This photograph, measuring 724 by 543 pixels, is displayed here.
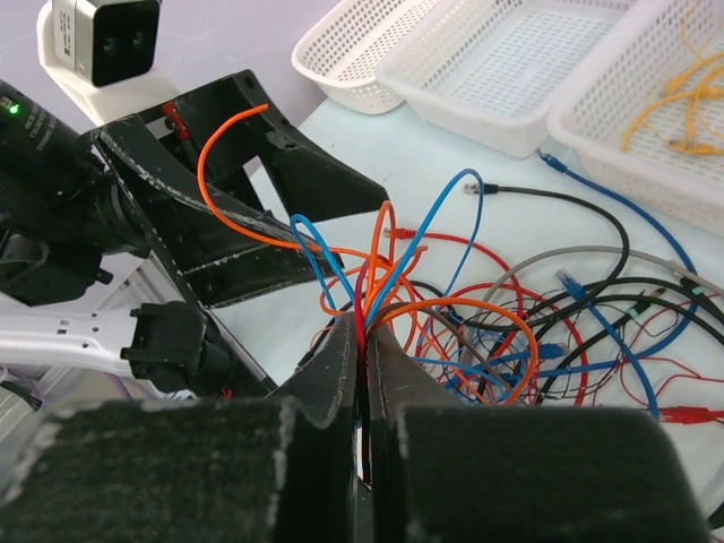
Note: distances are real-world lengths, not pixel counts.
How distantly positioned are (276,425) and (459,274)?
1.654 feet

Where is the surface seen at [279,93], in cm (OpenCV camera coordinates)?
(-15.6, -32.5, 78.9)

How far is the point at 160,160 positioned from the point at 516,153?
1.515 ft

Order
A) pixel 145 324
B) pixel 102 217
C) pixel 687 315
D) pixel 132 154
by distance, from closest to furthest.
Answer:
pixel 132 154, pixel 102 217, pixel 687 315, pixel 145 324

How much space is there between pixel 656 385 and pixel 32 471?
0.467m

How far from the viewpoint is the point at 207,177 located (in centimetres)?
25.0

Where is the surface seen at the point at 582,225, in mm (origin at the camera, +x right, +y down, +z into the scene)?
(242, -55, 495)

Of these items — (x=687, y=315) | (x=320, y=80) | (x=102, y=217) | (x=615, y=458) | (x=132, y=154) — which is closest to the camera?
(x=615, y=458)

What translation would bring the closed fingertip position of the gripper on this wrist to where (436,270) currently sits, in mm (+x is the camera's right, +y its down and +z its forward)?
(85, -21, 389)

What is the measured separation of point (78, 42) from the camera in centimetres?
20.6

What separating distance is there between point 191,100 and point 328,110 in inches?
22.41

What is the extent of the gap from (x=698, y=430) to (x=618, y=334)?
0.098 m

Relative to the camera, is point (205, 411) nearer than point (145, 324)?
Yes

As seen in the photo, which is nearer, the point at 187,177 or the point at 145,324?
the point at 187,177

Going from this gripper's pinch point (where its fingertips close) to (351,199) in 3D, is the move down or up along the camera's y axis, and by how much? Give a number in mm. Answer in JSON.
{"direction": "up", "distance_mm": 63}

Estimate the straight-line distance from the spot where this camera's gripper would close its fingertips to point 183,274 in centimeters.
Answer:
11.7

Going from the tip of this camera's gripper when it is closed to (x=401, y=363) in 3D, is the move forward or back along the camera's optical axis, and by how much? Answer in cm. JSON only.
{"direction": "back", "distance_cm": 5.2}

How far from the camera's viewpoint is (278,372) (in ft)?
1.815

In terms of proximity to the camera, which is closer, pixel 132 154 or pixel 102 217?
pixel 132 154

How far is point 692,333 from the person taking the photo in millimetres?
403

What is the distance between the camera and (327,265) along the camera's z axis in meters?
0.211

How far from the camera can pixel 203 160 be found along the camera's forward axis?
23.2 cm

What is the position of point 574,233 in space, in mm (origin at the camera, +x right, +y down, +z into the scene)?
(232, -46, 494)

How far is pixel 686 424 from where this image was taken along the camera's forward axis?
1.214 feet

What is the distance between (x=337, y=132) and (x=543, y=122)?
361 millimetres

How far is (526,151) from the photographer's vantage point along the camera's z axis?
54.3 cm

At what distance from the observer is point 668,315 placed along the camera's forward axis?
0.416 meters
